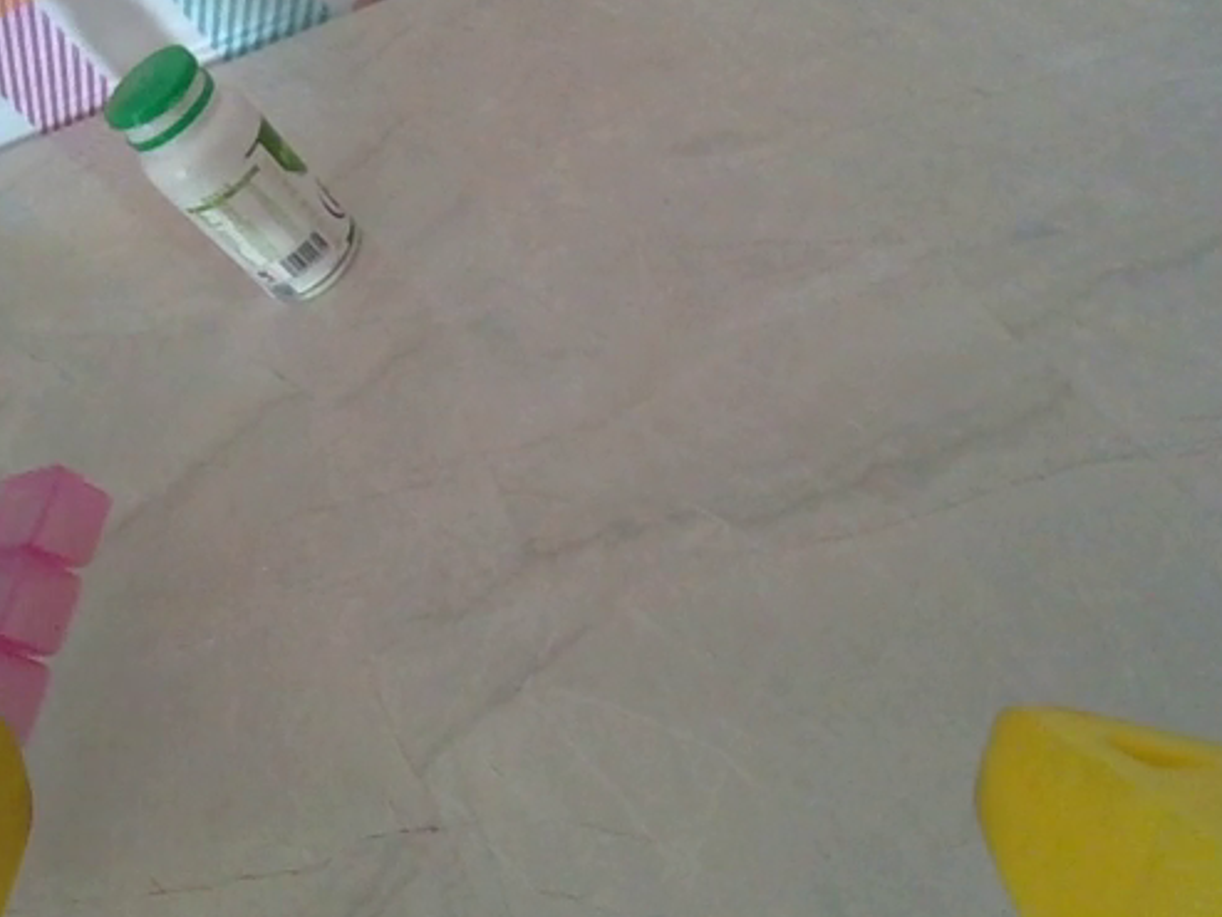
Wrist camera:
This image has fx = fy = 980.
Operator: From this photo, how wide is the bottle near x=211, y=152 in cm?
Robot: 4.6 cm.
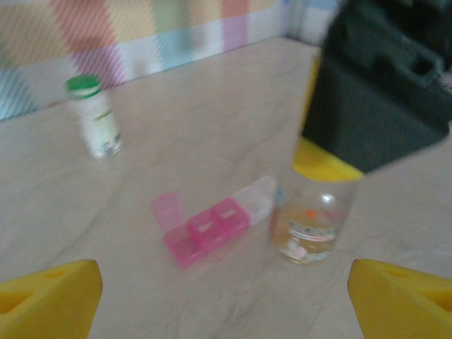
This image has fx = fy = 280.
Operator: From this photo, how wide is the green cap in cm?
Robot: 3.9 cm.
